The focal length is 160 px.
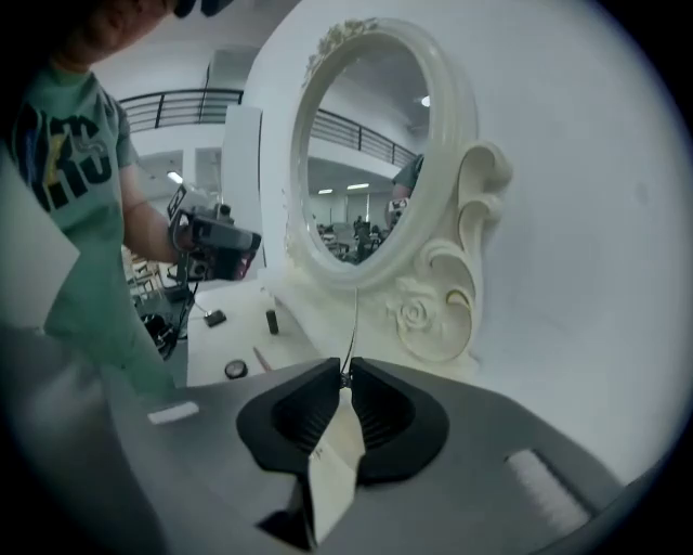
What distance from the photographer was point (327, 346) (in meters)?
0.29

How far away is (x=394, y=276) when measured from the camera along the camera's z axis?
0.834ft

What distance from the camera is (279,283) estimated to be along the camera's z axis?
0.53 metres

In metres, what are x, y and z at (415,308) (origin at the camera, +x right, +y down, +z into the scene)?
(0.103, 0.047, 0.229)

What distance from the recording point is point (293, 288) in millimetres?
494

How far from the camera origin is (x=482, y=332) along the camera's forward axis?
0.16m

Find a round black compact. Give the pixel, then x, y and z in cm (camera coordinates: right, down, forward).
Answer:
(236, 370), at (-23.2, 20.0, 28.3)

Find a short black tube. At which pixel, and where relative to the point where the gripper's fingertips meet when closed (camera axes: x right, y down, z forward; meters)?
(272, 321), offset (-0.187, 0.066, 0.299)

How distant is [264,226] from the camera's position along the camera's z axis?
1.04 meters

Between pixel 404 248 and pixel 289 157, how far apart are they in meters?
0.49

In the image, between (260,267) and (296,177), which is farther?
(260,267)

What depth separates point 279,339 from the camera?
401 millimetres

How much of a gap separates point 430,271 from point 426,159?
144mm

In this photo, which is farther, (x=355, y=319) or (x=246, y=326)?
(x=246, y=326)

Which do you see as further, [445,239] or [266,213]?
[266,213]

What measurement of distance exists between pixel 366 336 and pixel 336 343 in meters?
0.07

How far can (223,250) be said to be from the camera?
0.20 meters

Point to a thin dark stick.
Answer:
[350, 347]

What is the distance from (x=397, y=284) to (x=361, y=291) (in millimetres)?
92

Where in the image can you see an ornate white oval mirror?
(368, 163)

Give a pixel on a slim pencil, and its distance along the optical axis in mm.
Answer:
(262, 358), 339 mm

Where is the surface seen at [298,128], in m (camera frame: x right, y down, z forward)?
(-0.148, -0.463, 0.399)
